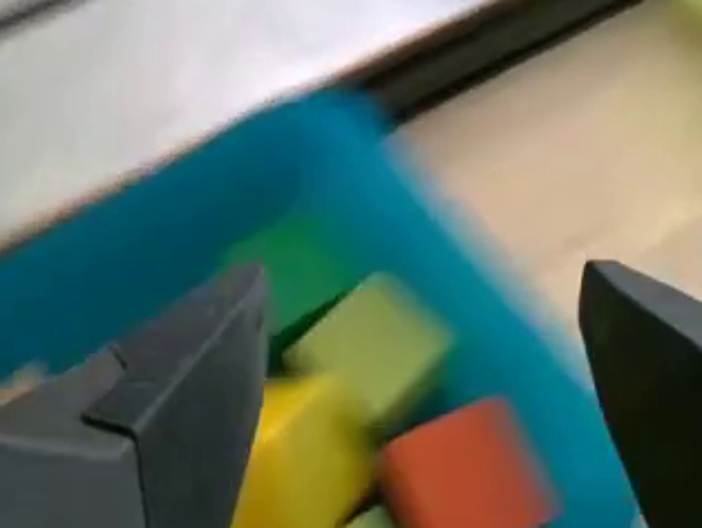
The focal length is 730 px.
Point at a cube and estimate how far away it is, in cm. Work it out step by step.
Position in the image: (466, 488)
Edge pixels: (398, 518), (528, 453)
Span in pixels = √((528 - 398)² + (518 - 453)²) = 145 px
Real span ≈ 3.2 cm
Distance from the camera = focal length · real span / span in pixels = 730 · 3.2 / 145 = 16.1 cm
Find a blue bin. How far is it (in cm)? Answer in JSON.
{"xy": [90, 278], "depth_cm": 18.4}
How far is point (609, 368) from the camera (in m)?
0.094
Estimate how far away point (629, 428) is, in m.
0.089
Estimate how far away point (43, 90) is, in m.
1.433
